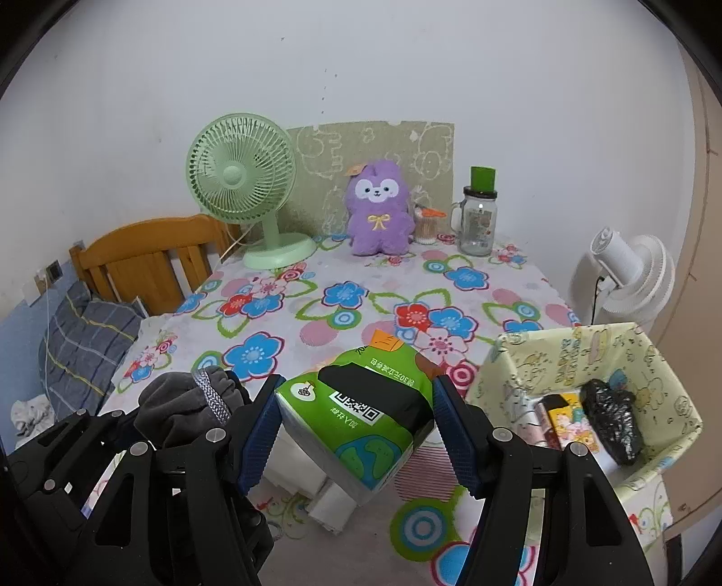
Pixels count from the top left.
### If this image were shown on a transparent display and viewed from its back, is the fan at pixel (242, 161) to the left or right of the plush at pixel (377, 196)? Format: JSON
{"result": "right"}

### Suppose I rotate this shot 90° clockwise to make it portrait. Will the fan at pixel (242, 161) sit lower or higher in the frame than the plush at pixel (377, 196)? Format: JSON
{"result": "higher"}

### Is the strip of image to the left of the box at pixel (525, 367) wider than the strip to its right? Format: JSON
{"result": "yes"}

### If the box at pixel (525, 367) had to be moved to sit on the centre marker, should it go right or left? Format: JSON
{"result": "left"}

